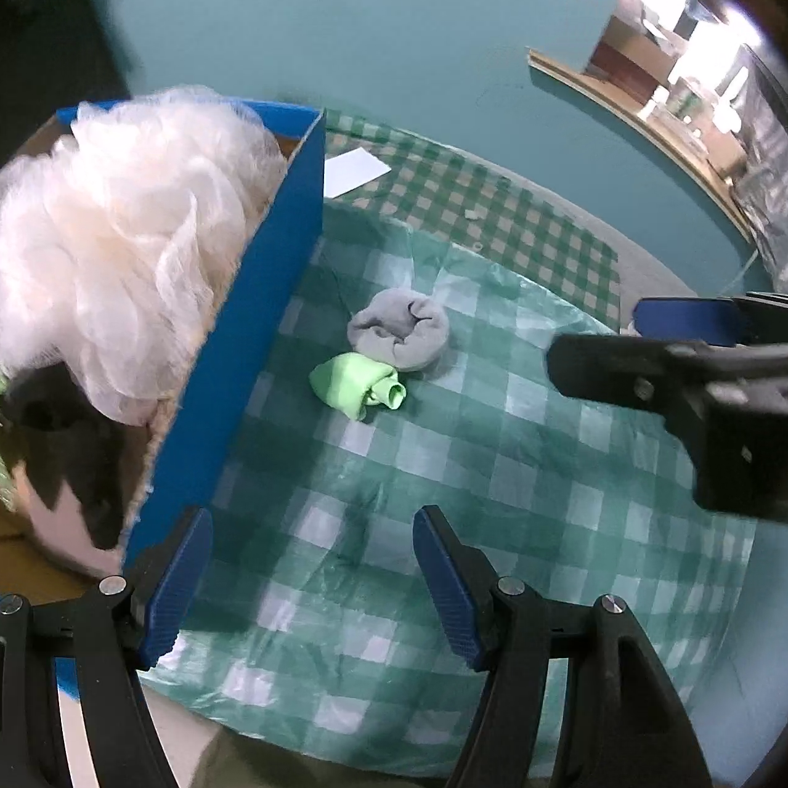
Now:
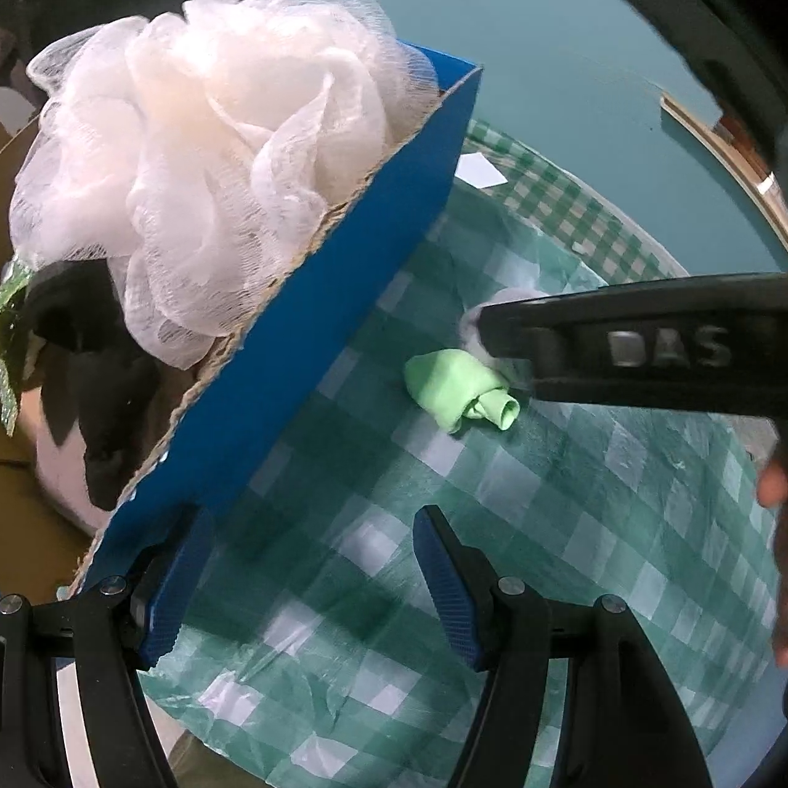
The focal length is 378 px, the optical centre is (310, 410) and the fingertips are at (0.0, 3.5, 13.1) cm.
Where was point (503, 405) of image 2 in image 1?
[389, 389]
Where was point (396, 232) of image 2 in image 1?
[282, 272]
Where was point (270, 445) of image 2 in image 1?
[221, 466]
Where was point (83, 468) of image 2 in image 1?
[81, 520]
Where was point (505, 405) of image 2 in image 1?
[390, 389]
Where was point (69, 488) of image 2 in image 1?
[70, 542]
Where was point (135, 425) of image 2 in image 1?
[113, 475]
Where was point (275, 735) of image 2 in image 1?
[296, 705]
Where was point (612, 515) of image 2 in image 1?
[526, 450]
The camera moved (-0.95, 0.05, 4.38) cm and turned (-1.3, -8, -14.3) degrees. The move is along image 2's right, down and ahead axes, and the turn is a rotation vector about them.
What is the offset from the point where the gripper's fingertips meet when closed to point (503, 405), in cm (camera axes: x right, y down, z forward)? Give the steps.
Match in image 1: (389, 389)
Lens distortion: too large to triangulate
Depth by eye ≈ 14.6 cm
Right of the camera ≈ 8.2 cm
Down from the camera ≈ -0.2 cm
Offset = (right, down, depth) - fingertips = (8.2, -0.2, 14.6) - (0.0, 3.5, 13.1) = (8.2, -3.7, 1.5) cm
Between the fingers? no
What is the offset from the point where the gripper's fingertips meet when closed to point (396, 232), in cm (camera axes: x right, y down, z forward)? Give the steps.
Match in image 1: (282, 272)
Lens distortion: too large to triangulate
Depth by eye ≈ 14.4 cm
Right of the camera ≈ 3.6 cm
Down from the camera ≈ -7.5 cm
Offset = (right, down, depth) - fingertips = (3.6, -7.5, 14.4) - (0.0, 3.5, 13.1) = (3.6, -11.0, 1.3) cm
Between the fingers? no
